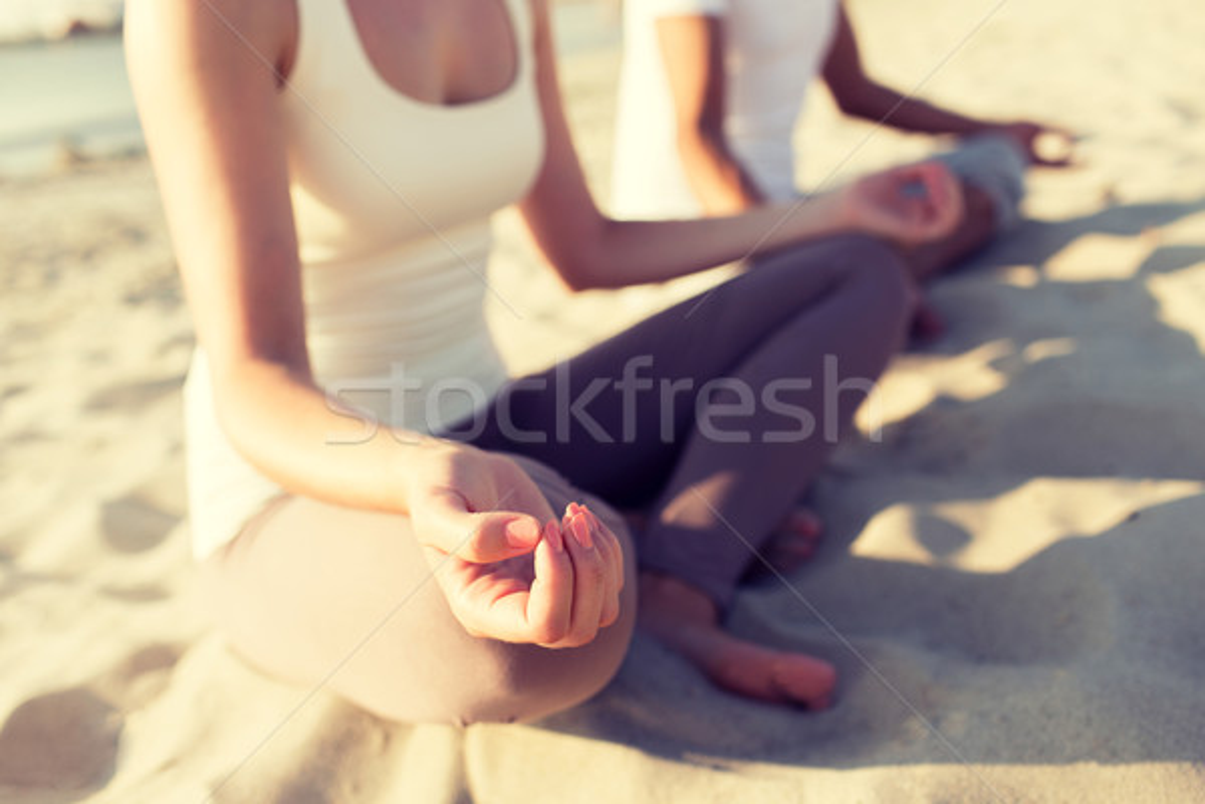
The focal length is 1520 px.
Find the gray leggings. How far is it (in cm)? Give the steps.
Position in the image: (671, 473)
Opposite edges: (274, 672), (906, 298)
Apparent size = √((906 - 274)² + (672 - 298)²) = 734 px
Physical size ≈ 58.0 cm
Depth = focal length × physical size / apparent size = 1520 × 58.0 / 734 = 120.1 cm
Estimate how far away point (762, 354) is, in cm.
125.9
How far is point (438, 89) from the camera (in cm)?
117.7
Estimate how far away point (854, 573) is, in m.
1.252
